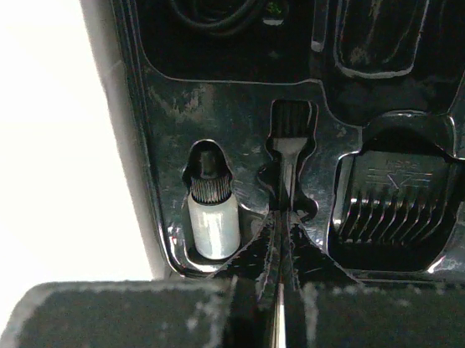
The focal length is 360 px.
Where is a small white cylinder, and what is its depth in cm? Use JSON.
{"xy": [214, 217], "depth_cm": 14.9}
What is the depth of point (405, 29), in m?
0.133
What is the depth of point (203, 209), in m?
0.146
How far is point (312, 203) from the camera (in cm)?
14.4
